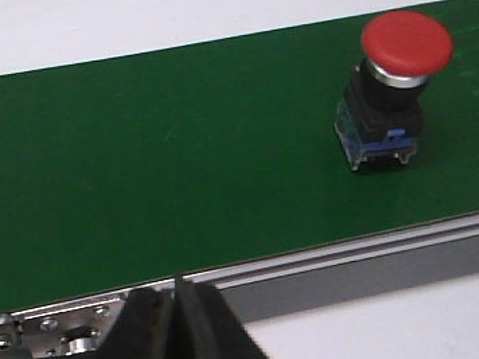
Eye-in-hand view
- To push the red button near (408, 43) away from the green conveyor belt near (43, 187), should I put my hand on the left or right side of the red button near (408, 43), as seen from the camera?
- left
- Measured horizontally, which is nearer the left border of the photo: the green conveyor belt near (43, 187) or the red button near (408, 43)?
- the green conveyor belt
